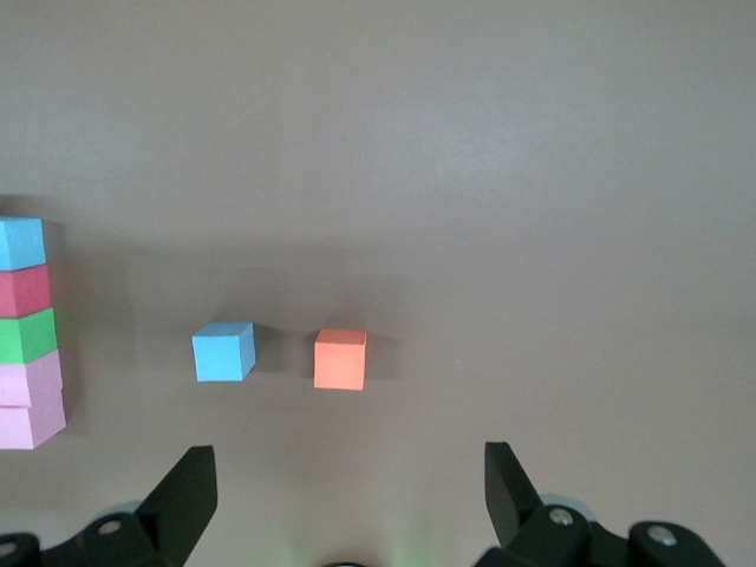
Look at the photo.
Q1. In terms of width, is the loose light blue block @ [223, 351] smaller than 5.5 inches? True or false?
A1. true

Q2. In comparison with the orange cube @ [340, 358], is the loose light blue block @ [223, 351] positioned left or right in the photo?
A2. left

